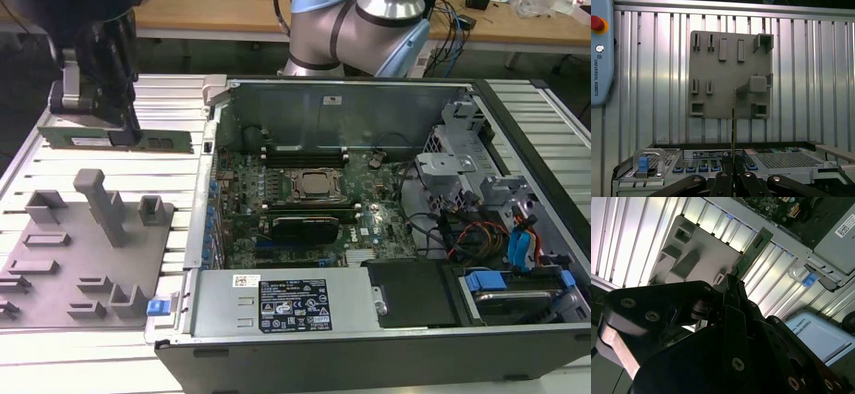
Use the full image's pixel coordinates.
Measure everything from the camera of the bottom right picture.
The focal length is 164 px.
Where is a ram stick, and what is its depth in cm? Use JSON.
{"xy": [754, 250], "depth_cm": 16.1}
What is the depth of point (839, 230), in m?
0.203
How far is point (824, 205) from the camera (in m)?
0.251
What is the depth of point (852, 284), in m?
0.408
